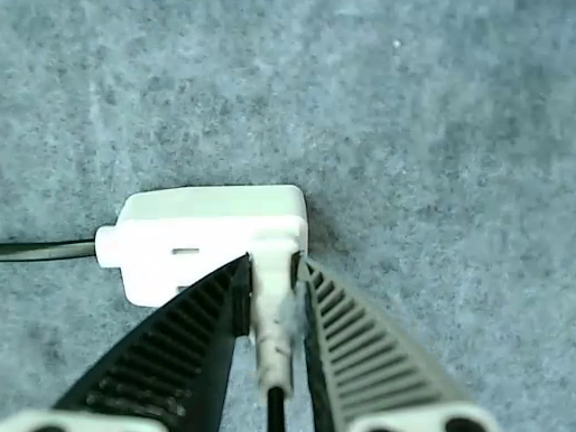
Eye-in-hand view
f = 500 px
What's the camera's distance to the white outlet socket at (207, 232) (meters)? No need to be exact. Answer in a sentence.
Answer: It's about 0.13 m away.
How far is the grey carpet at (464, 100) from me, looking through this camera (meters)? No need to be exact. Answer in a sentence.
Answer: Its depth is about 0.13 m.
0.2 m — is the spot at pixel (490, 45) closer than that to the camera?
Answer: Yes
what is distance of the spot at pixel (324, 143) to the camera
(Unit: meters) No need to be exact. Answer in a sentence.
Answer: The spot at pixel (324, 143) sits about 0.14 m away.
